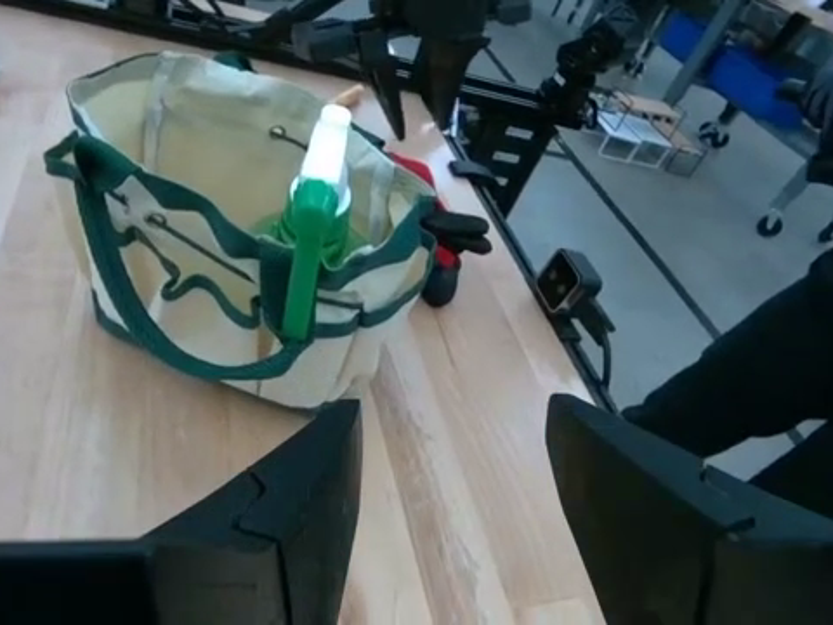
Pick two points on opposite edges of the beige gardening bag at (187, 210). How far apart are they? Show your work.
Actual size ≈ 19.7 cm
Opposite edges: (48, 164), (420, 288)
Size in the image = √((420 - 48)² + (288 - 164)²) = 392 px
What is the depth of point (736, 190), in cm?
379.5
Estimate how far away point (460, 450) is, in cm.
36.6
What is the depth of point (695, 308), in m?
2.504
